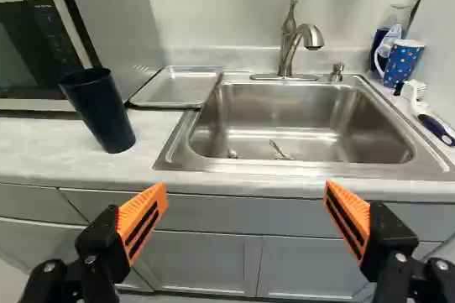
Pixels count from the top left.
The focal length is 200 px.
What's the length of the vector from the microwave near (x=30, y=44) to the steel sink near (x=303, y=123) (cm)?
Somewhere around 83.6 centimeters.
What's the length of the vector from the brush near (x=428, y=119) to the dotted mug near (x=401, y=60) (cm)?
Somewhere around 24.7 centimeters.
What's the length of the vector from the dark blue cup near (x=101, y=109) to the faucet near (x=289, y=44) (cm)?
Somewhere around 57.5 centimeters.
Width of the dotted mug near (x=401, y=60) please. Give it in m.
Looks like 0.085 meters.
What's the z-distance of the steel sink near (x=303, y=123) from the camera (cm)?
It's about 82.6 centimeters away.
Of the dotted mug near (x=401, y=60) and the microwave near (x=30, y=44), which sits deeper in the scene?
The dotted mug, it's more distant.
